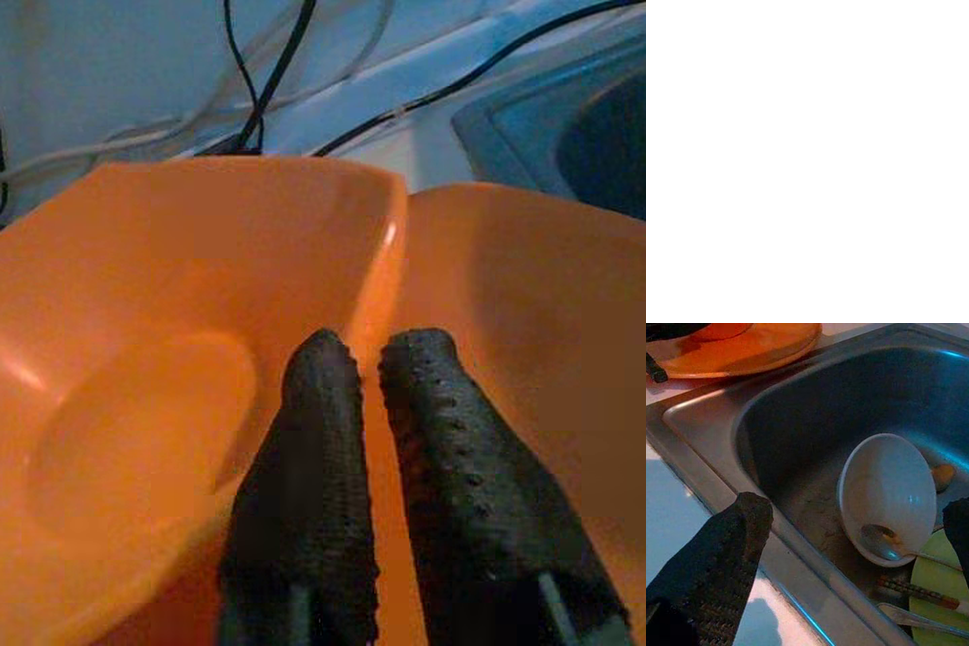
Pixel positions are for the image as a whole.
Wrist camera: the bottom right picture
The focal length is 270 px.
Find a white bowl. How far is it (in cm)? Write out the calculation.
Location: (890, 491)
Endpoints: (872, 435), (903, 565)
Apparent size = √((903 - 872)² + (565 - 435)²) = 134 px
Real size ≈ 16.4 cm
Depth = focal length × real size / apparent size = 270 × 16.4 / 134 = 33.0 cm
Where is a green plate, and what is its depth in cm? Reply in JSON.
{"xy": [943, 586], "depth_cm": 32.0}
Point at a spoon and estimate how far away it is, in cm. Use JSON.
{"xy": [880, 534], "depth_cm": 34.9}
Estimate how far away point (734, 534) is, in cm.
7.4
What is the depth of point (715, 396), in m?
0.268
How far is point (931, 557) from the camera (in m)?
0.342
